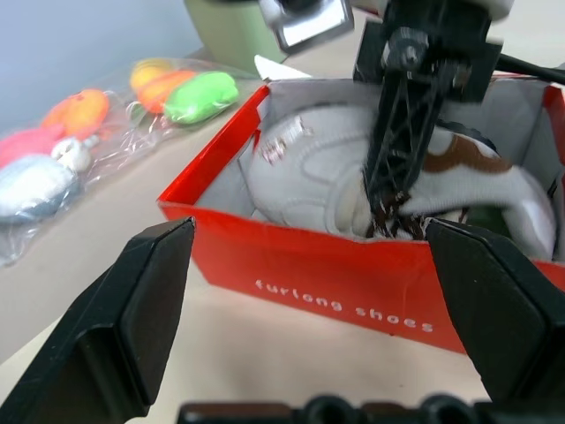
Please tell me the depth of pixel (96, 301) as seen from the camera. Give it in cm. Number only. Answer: 6.2
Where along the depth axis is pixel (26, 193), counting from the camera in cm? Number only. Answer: 32.9
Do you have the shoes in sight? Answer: yes
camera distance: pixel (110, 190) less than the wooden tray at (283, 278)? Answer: not found
